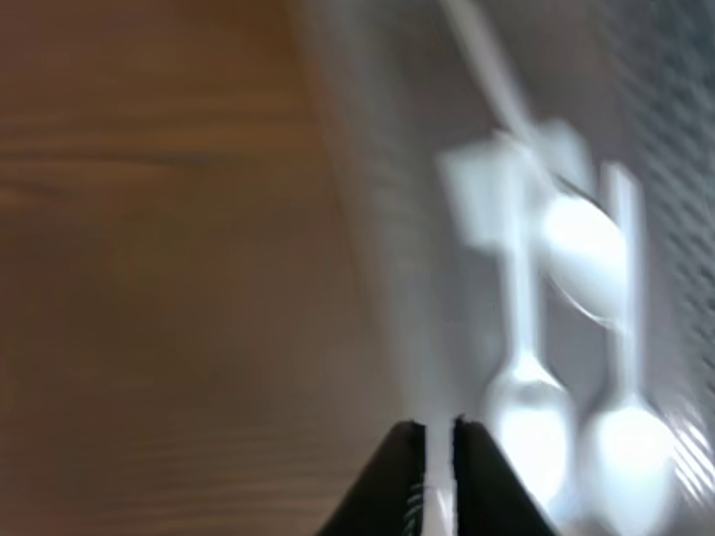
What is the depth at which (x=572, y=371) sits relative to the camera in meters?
0.254

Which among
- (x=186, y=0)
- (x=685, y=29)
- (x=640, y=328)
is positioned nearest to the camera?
(x=685, y=29)

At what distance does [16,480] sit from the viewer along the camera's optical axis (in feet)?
1.022

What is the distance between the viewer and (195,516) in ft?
0.967

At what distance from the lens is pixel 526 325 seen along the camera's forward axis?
25.6 centimetres

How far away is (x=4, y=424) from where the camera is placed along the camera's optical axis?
0.311 meters

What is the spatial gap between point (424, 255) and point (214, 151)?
11.5cm

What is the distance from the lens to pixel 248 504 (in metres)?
0.289

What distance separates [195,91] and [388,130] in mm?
97

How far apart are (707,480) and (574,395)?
76 mm

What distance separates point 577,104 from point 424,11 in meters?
0.085

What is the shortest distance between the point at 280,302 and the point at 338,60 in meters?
0.121

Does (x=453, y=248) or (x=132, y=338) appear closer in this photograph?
(x=453, y=248)

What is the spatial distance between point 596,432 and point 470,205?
124mm

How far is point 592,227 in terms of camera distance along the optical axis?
24.7 cm

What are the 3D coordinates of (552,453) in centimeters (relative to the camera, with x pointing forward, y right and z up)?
(25.8, 9.4, -8.9)

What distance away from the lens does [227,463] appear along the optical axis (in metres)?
0.290

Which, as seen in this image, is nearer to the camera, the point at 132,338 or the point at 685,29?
the point at 685,29

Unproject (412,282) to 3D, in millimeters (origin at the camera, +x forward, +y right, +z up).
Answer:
(267, 27, -7)

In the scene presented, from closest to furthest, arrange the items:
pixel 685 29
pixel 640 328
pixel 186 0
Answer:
pixel 685 29
pixel 640 328
pixel 186 0

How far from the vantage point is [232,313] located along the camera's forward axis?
0.933ft

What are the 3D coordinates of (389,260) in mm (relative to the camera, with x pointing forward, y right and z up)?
(268, 16, 4)
